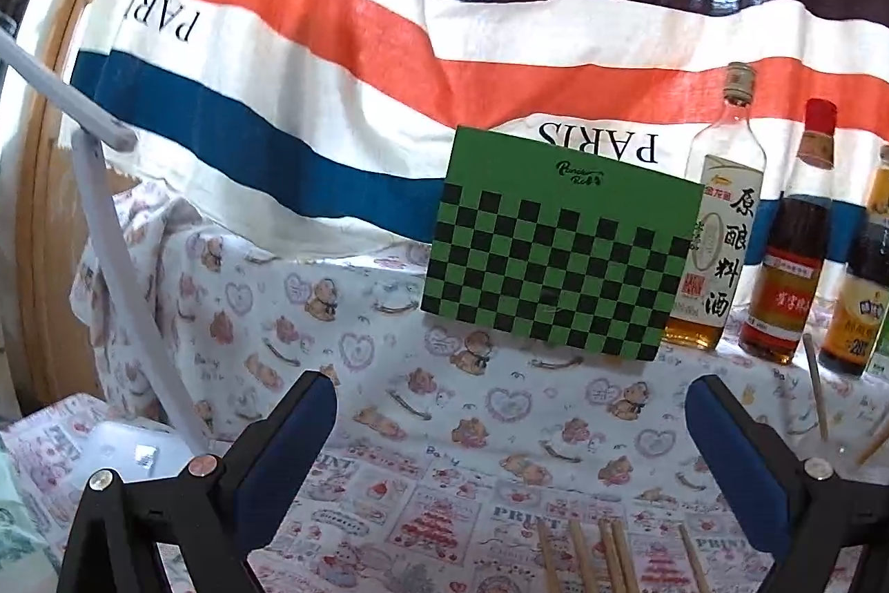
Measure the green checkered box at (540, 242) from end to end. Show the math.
Physical size: about 17.3 cm
Edge pixels: (436, 217), (682, 276)
Apparent size = sqrt((682 - 436)^2 + (276 - 217)^2) = 253 px
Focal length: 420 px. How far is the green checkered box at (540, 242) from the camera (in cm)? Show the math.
Depth = focal length * physical size / apparent size = 420 * 17.3 / 253 = 28.7 cm
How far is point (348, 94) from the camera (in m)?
0.306
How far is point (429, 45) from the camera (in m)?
0.317
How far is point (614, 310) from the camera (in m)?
0.281
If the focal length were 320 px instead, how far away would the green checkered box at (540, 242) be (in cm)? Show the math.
Depth = focal length * physical size / apparent size = 320 * 17.3 / 253 = 21.9 cm
